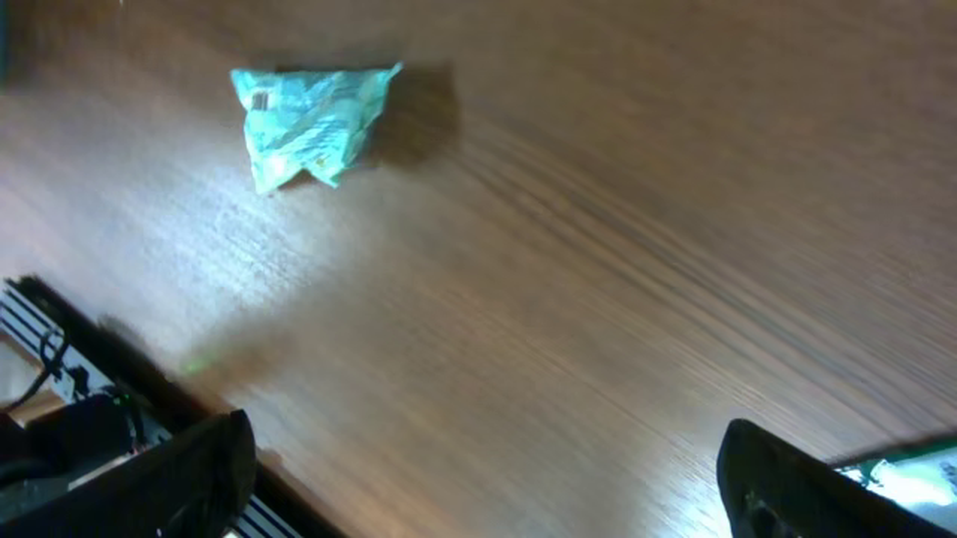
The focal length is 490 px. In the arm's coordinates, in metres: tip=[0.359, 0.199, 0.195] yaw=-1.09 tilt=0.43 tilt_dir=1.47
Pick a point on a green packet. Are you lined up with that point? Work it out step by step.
Green packet: at (912, 477)
Going straight down, the gripper lands at: (603, 265)
Gap right in the image ≈ 0.155 m
Gap up in the image ≈ -0.094 m
Image right, in the arm's axes = (cos(yaw), sin(yaw)) = (cos(-1.09), sin(-1.09)) = (0.462, -0.887)
Image up, in the arm's axes = (-sin(yaw), cos(yaw)) = (0.887, 0.462)
Move = gap right × image right + gap up × image up = 0.155 × (0.462, -0.887) + (-0.094) × (0.887, 0.462) = (-0.012, -0.181) m
New position = tip + move = (0.359, 0.199) + (-0.012, -0.181) = (0.347, 0.018) m
Length of the move = √((-0.012)² + (-0.181)²) = 0.181 m
Lined up (within 0.02 m)? 0.181 ≥ 0.02, so no
